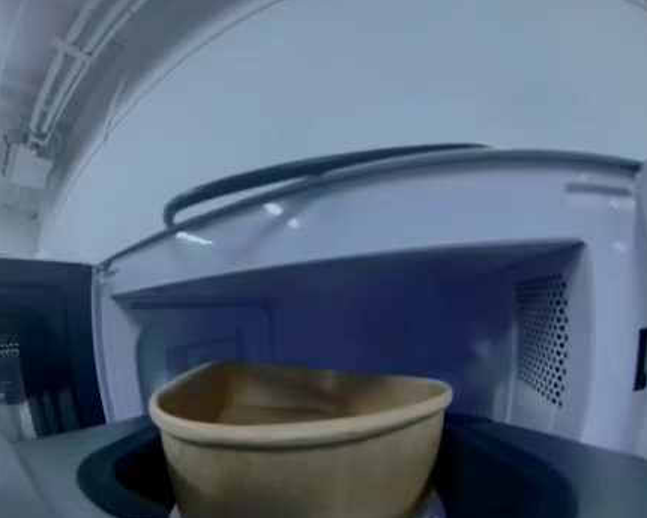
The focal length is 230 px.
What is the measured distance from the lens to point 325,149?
19.32 inches

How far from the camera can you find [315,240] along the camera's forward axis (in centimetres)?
9.8

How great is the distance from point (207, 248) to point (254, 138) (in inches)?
22.46

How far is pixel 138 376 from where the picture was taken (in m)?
0.158

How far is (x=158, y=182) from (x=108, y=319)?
2.603ft

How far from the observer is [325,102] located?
51.9 cm

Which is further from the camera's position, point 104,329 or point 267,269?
point 104,329

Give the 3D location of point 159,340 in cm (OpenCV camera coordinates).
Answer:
(-17.1, 7.8, 19.2)

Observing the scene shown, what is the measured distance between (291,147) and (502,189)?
524 mm

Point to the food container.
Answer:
[300,451]

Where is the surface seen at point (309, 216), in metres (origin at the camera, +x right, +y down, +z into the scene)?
(-0.006, -0.018, 0.100)

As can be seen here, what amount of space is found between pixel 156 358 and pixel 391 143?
1.700 feet

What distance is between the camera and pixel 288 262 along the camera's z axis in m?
0.101

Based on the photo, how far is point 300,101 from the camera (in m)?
0.547

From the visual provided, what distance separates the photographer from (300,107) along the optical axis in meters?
0.542

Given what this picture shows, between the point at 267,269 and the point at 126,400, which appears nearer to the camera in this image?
the point at 267,269

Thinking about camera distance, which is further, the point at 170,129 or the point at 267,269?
the point at 170,129

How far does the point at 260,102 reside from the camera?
23.65 inches
